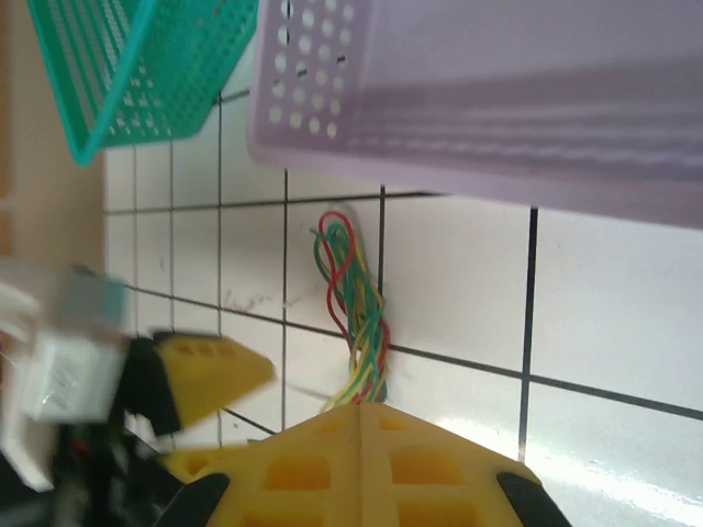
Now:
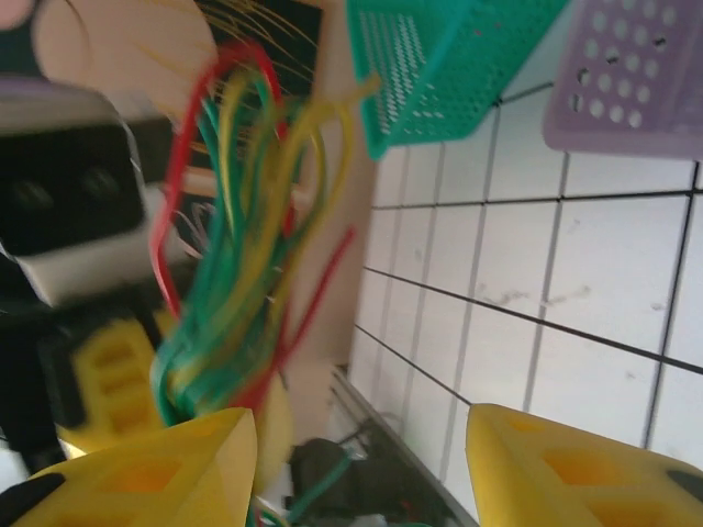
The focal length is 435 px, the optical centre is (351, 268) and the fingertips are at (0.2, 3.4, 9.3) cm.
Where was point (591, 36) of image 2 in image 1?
[278, 50]
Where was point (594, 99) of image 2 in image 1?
[291, 110]
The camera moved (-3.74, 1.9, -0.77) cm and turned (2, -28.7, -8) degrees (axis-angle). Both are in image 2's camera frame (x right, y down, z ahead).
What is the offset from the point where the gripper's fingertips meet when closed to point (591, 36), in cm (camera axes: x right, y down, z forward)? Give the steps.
Match in image 1: (278, 50)
Lens distortion: too large to triangulate
Depth by eye ≈ 24.4 cm
Right of the camera ≈ 13.7 cm
Down from the camera ≈ -13.2 cm
From the fingertips = (right, down, depth) - fingertips = (13.7, -13.2, 24.4) - (0.2, 3.4, 9.3) = (13.5, -16.6, 15.1) cm
Between the fingers? no
